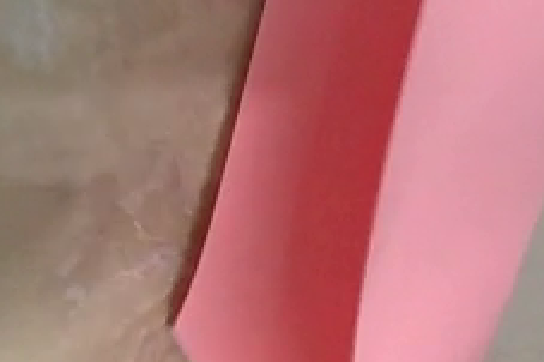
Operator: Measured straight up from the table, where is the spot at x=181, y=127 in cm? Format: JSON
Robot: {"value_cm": 0.0}
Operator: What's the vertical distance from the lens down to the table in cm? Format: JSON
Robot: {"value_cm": 7.5}
